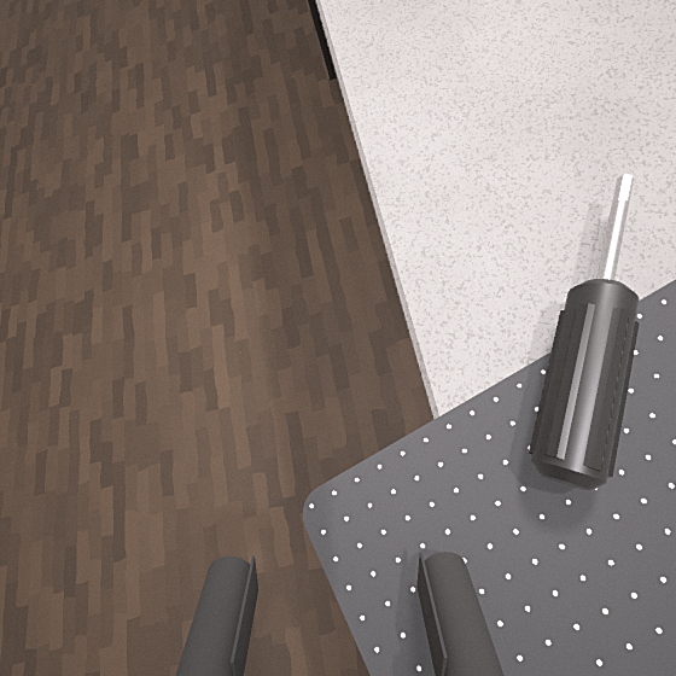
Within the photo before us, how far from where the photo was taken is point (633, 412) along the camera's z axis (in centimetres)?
12.2

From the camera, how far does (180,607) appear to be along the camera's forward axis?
37.74 inches

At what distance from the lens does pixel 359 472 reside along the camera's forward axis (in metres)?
0.135

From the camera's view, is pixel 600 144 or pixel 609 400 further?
pixel 600 144

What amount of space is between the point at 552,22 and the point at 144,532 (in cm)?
120.8

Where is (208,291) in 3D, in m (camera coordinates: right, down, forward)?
(-0.383, -0.137, 1.216)

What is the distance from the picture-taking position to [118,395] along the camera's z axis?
46.34 inches

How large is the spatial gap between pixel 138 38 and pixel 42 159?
637 mm

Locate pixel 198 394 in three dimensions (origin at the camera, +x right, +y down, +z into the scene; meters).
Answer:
(-0.379, 0.153, 1.119)

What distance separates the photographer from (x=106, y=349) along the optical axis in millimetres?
1237

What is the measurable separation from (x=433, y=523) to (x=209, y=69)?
1819mm

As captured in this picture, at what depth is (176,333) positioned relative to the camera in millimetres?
1196

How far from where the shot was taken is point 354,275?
1.121 m

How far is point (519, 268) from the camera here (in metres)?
0.146

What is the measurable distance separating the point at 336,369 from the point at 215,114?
1041 mm

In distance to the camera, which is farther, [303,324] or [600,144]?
[303,324]

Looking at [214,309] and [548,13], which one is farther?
[214,309]

